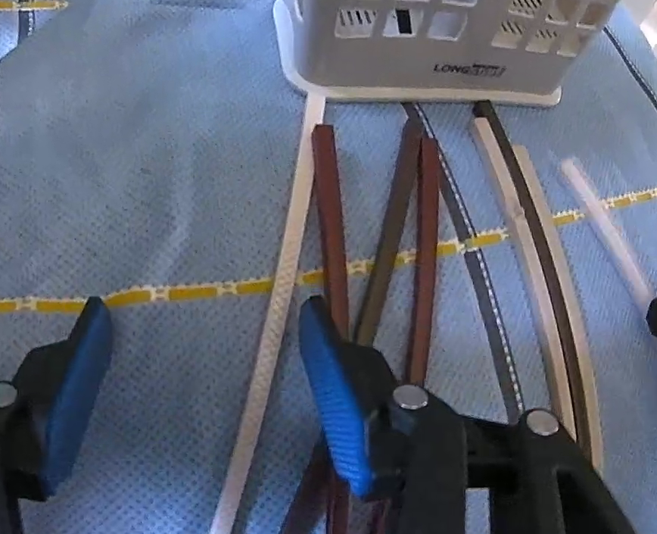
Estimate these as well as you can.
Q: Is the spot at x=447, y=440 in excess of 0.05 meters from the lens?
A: Yep.
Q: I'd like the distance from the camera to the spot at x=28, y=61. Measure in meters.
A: 0.137 meters.
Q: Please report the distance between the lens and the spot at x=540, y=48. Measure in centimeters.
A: 15.7 centimeters.
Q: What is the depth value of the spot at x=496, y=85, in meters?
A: 0.177 meters.
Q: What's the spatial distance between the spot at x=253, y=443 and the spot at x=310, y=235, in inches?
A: 2.6 inches.
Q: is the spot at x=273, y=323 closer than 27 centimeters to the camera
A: Yep.
